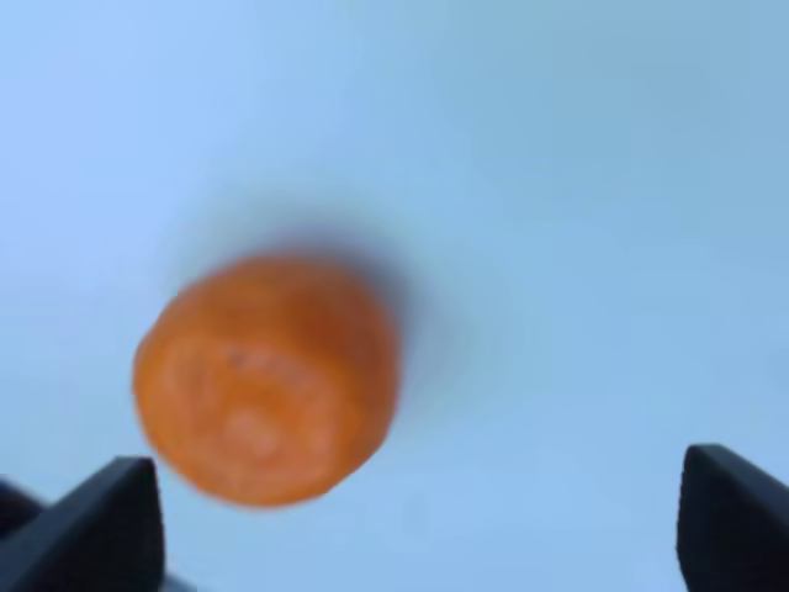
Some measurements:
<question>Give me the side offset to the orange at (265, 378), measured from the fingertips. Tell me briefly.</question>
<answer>Something like 0.036 metres left.</answer>
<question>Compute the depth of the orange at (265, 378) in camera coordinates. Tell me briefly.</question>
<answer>Roughly 0.184 metres from the viewpoint.</answer>
